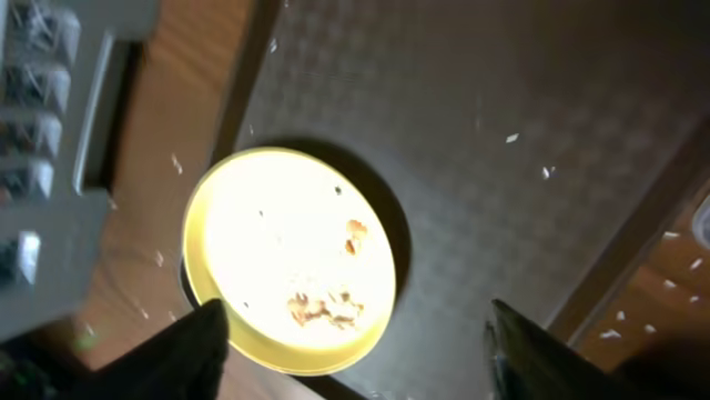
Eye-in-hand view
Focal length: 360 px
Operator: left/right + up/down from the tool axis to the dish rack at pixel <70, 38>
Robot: Needs 20.5 cm to the left and 6.9 cm up to point at the dish rack at pixel <70, 38>.
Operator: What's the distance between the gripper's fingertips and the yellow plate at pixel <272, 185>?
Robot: Around 21.0 cm, I'd say.
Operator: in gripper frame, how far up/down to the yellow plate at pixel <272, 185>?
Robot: The TCP, moving up or down in the gripper's frame to center on the yellow plate at pixel <272, 185>, needs to go 3.9 cm down.
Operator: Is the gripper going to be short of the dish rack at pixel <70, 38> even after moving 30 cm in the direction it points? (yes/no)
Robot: No
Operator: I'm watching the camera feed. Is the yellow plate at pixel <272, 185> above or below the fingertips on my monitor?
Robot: The yellow plate at pixel <272, 185> appears above the fingertips in the photo.
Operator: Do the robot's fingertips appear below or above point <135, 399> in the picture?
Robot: In the picture, the robot's fingertips are above point <135, 399>.
